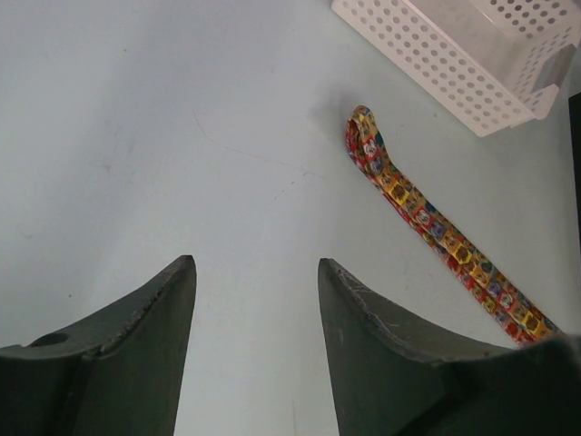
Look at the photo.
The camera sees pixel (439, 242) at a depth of 478 millimeters.
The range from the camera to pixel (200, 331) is 365 millimeters.
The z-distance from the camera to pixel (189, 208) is 383 millimeters.
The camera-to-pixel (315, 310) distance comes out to 413 millimeters.
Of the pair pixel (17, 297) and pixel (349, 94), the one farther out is pixel (349, 94).
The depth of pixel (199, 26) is 427 millimeters.
